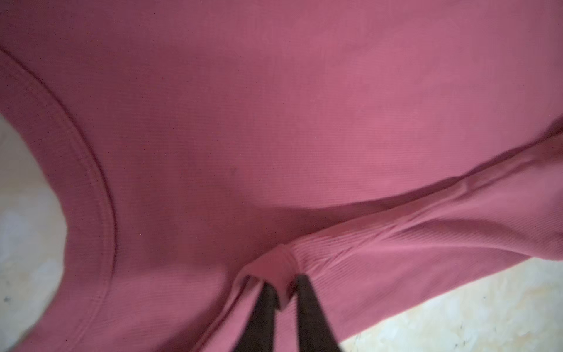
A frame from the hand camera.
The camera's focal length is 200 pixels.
My fingers need to get to the cloth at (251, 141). Left or right, up or down, forward or back, by how much each? To get to the cloth: 1.8 cm to the left, 5.4 cm up and 4.4 cm forward.
